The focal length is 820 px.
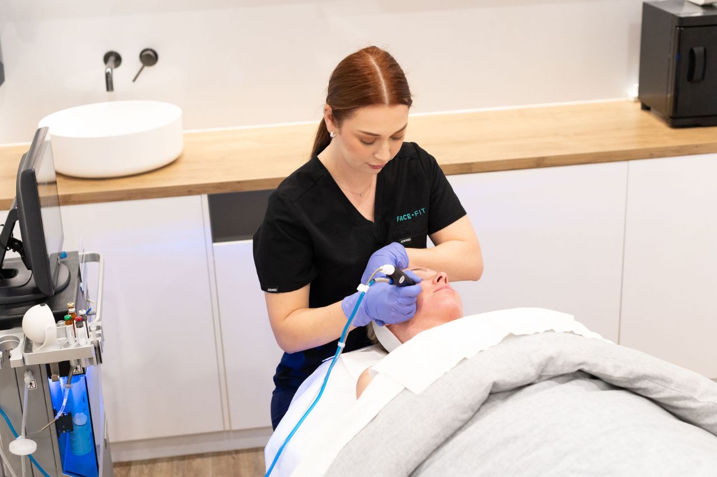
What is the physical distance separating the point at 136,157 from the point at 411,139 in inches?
34.2

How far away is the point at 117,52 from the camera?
272 cm

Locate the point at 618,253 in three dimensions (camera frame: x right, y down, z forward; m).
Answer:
(0.83, 0.05, 2.62)

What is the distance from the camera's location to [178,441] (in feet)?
8.85

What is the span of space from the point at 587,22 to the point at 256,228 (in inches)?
53.9

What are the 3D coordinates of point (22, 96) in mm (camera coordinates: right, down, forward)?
(-1108, -468, 2721)

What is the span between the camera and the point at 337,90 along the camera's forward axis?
1.65 metres

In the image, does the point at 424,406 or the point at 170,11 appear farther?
the point at 170,11

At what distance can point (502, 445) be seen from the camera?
1.29 m

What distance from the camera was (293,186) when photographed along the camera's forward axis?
1733 millimetres

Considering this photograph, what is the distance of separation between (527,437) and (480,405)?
12 centimetres

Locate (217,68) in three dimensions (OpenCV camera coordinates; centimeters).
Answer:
(-48, -57, 278)

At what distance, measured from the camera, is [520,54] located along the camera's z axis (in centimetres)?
291

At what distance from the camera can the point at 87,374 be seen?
1.61m

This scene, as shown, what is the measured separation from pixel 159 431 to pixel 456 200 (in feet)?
4.33

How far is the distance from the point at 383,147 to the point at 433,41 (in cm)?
132

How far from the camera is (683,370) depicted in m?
1.46

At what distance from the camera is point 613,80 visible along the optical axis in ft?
9.80

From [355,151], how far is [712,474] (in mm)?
874

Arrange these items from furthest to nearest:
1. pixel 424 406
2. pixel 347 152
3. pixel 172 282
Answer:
1. pixel 172 282
2. pixel 347 152
3. pixel 424 406

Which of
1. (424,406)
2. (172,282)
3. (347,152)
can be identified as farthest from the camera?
(172,282)

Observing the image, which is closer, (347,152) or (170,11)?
(347,152)
